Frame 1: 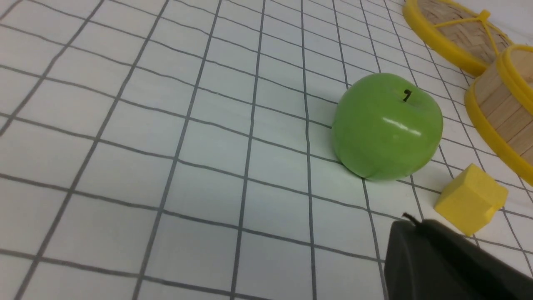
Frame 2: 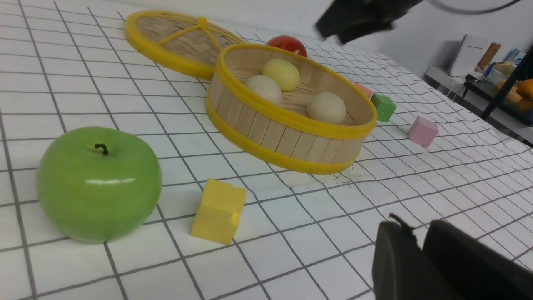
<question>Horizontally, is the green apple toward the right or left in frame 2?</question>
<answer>left</answer>
